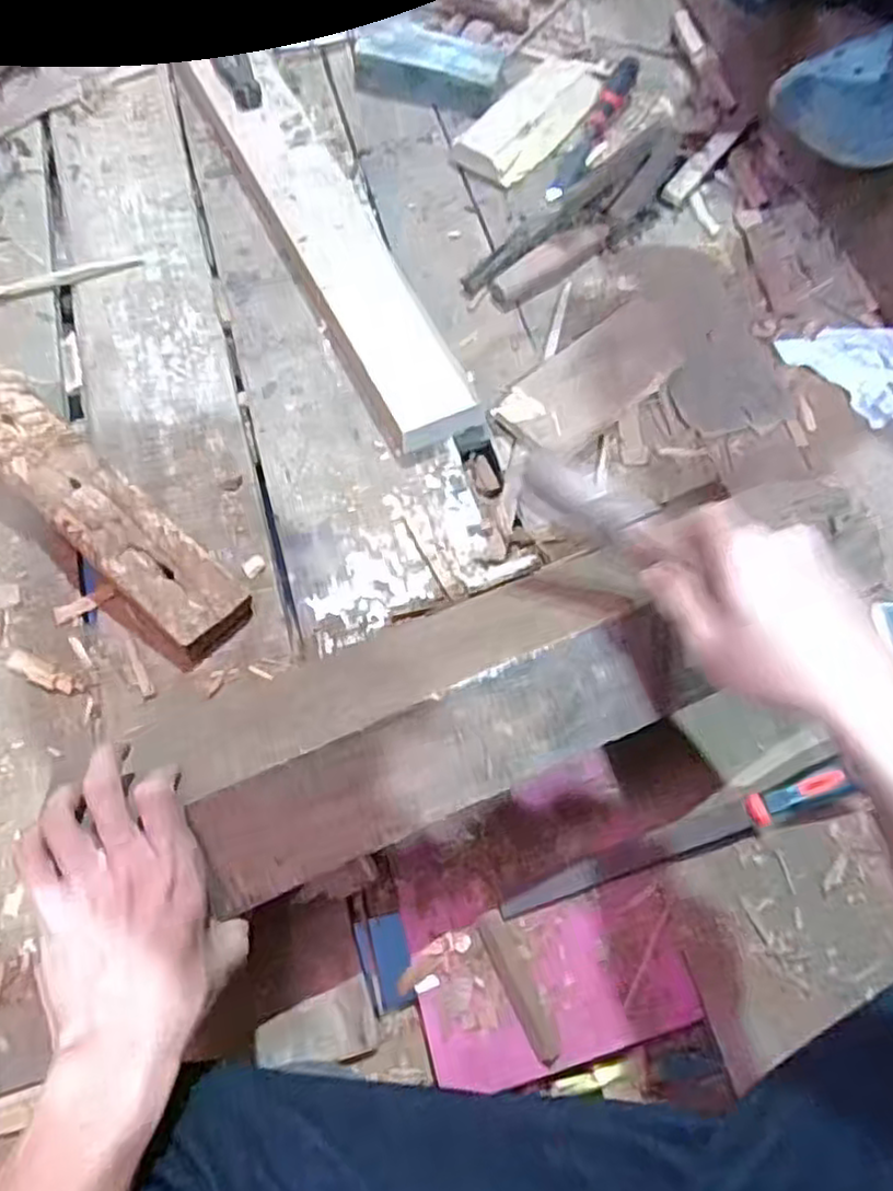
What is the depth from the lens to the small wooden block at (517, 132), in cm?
86.8
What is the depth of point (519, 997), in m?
0.515
